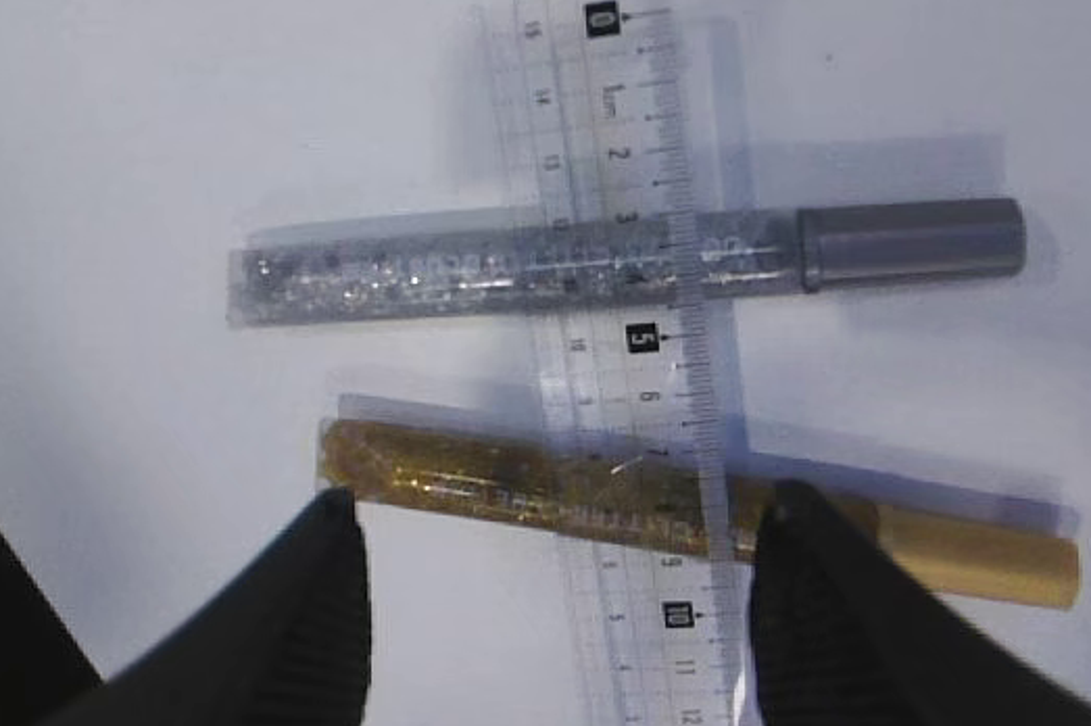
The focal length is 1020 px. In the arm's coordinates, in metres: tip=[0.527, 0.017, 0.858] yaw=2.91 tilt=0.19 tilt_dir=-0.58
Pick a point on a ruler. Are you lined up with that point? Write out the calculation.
Ruler: pixel (589, 46)
Where the gripper would land: (608, 327)
Error right in the image ≈ -0.004 m
Error up in the image ≈ 0.045 m
Image right, in the arm's axes = (cos(yaw), sin(yaw)) = (cos(2.91), sin(2.91)) = (-0.973, 0.230)
Image up, in the arm's axes = (-sin(yaw), cos(yaw)) = (-0.230, -0.973)
Move = error right × image right + error up × image up = -0.004 × (-0.973, 0.230) + 0.045 × (-0.230, -0.973) = (-0.006, -0.045) m
Target = tip + move = (0.527, 0.017) + (-0.006, -0.045) = (0.521, -0.028) m
Length of the move = √((-0.006)² + (-0.045)²) = 0.045 m
Lined up (within 0.02 m)? 0.045 ≥ 0.02, so no
